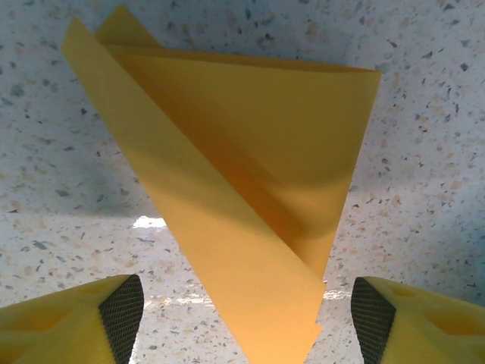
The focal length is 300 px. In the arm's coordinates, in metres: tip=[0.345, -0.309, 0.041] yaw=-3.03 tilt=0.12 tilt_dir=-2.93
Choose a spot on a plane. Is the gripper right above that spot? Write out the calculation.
Plane: pixel (250, 189)
Where the gripper would land: (238, 236)
Offset right in the picture ~ 0.005 m
Offset up in the picture ~ 0.024 m
Picture right, in the arm's axes = (cos(yaw), sin(yaw)) = (cos(-3.03), sin(-3.03)) = (-0.994, -0.111)
Picture up, in the arm's axes = (-sin(yaw), cos(yaw)) = (0.111, -0.994)
Move = offset right * picture right + offset up * picture up = 0.005 * (-0.994, -0.111) + 0.024 * (0.111, -0.994) = (-0.002, -0.024) m
Goal = tip + move = (0.345, -0.309) + (-0.002, -0.024) = (0.343, -0.333) m
Length of the move = sqrt((-0.002)**2 + (-0.024)**2) = 0.024 m
Lined up (within 0.02 m)? 0.024 >= 0.02, so no
